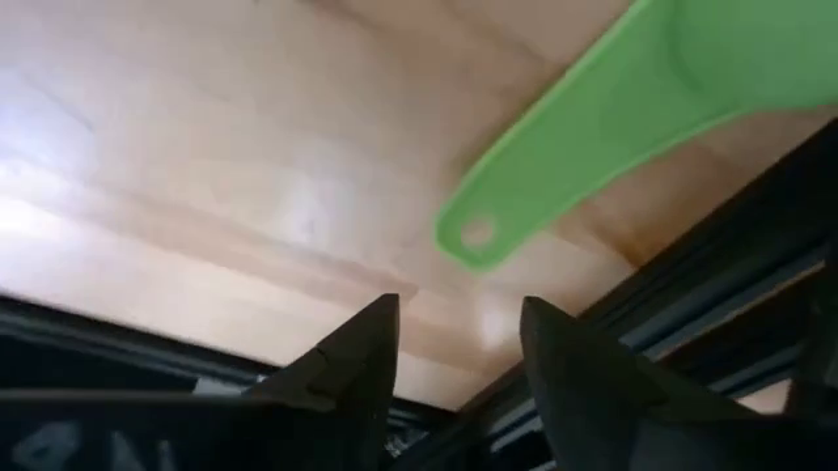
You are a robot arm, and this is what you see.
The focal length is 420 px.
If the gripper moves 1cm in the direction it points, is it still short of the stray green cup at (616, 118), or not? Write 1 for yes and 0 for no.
1

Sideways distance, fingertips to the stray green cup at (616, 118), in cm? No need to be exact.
4 right

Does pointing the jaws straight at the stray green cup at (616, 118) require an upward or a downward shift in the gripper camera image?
up

